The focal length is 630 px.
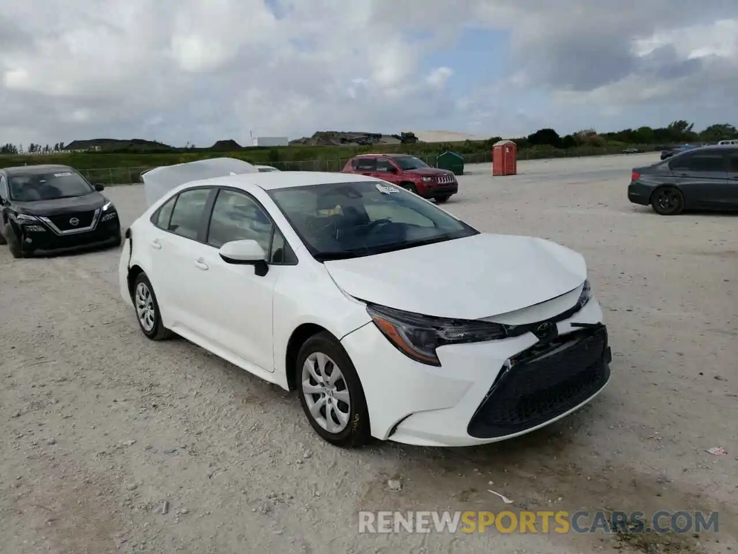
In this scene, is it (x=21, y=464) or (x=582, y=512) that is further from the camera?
(x=21, y=464)

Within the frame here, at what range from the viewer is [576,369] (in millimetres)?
3584

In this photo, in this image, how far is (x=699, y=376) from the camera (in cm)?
466

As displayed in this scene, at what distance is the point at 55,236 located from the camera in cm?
1136

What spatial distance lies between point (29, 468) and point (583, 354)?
132 inches

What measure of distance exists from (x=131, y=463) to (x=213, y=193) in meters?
2.24

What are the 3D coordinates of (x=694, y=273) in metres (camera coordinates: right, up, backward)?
(4.11, 0.05, -7.98)

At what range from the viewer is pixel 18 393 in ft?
16.2

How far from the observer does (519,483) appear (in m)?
3.40

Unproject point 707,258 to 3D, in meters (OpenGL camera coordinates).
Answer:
(4.75, 0.26, -8.87)

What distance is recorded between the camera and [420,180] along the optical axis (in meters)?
19.7

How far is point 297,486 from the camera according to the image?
11.4 feet

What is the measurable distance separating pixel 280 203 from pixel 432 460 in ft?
6.69

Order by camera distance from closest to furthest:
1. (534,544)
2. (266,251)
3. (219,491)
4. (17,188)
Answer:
(534,544), (219,491), (266,251), (17,188)

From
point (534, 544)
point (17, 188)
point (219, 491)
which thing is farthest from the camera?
point (17, 188)

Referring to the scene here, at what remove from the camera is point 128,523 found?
10.5 feet

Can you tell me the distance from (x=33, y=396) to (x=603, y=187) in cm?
2054

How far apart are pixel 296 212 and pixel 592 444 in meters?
2.43

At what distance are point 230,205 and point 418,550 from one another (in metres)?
2.97

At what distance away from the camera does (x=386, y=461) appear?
3709 millimetres

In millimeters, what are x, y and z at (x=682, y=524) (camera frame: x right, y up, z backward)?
(1491, -1173, -2998)

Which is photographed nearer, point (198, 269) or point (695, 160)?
point (198, 269)

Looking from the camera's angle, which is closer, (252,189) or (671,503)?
(671,503)
